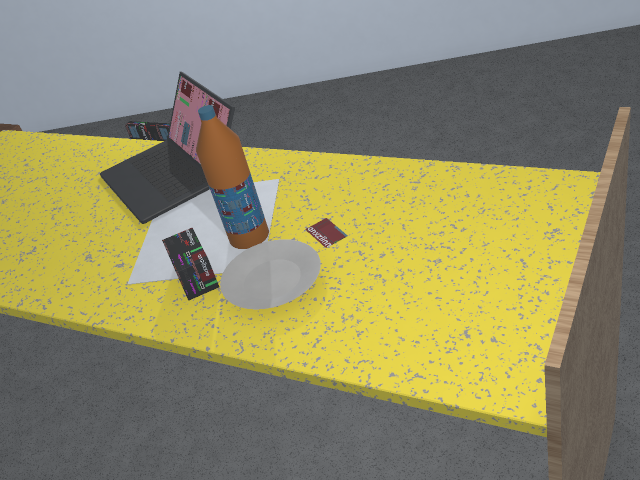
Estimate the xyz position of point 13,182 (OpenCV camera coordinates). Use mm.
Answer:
(-825, -155, 2025)

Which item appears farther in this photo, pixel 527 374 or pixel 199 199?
pixel 199 199

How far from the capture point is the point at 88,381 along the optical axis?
2.538 metres

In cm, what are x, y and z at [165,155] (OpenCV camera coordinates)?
(-39.8, -21.8, 193.7)

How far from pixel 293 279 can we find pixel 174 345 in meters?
0.257

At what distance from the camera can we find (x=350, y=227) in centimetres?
156.0

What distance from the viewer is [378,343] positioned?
129.2 centimetres

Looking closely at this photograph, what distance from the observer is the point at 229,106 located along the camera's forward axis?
5.683 ft

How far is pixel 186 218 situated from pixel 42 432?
1120 millimetres

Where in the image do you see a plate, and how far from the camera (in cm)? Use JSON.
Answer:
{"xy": [270, 274], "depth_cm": 148.8}

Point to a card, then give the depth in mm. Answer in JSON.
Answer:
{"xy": [326, 232], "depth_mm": 1563}

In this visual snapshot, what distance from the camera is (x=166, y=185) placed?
182.0 centimetres

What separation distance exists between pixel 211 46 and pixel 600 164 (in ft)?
6.530

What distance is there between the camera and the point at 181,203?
1.761 meters

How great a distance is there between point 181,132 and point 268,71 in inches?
80.02

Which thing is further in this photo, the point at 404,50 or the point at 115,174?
the point at 404,50

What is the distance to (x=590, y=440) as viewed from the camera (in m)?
1.474

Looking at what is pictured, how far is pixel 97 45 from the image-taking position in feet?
12.519

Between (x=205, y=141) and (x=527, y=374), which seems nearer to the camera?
(x=527, y=374)
